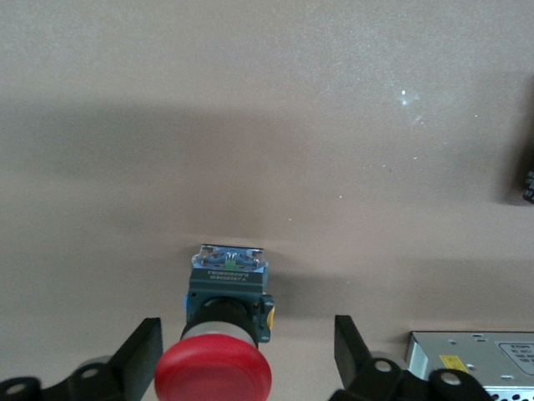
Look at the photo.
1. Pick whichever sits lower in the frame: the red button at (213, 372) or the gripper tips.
The red button at (213, 372) is lower in the frame.
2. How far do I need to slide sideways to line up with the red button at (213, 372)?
7 millimeters to the left.
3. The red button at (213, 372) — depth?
It's 102 millimeters away.
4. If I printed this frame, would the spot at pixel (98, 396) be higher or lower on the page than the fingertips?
In the frame, the spot at pixel (98, 396) appears lower than the fingertips.
